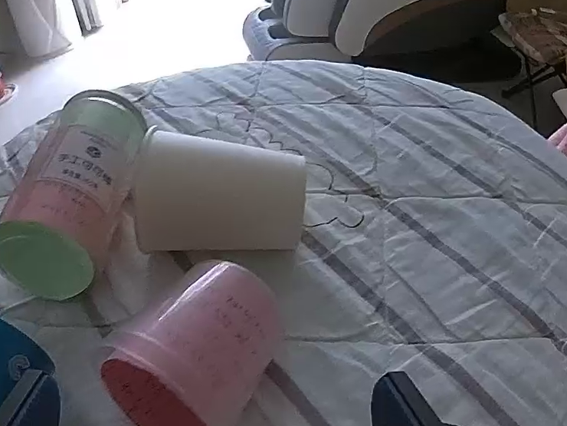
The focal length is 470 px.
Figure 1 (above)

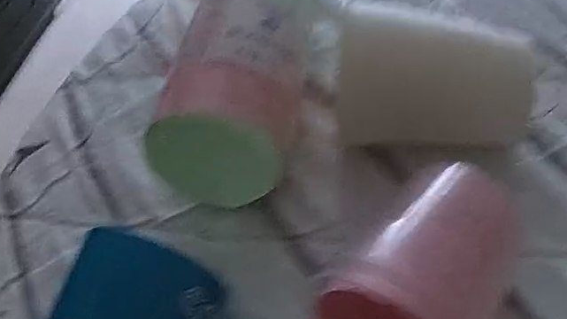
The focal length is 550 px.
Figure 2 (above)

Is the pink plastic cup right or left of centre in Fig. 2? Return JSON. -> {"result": "right"}
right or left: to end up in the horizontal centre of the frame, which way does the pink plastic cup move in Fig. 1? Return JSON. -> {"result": "right"}
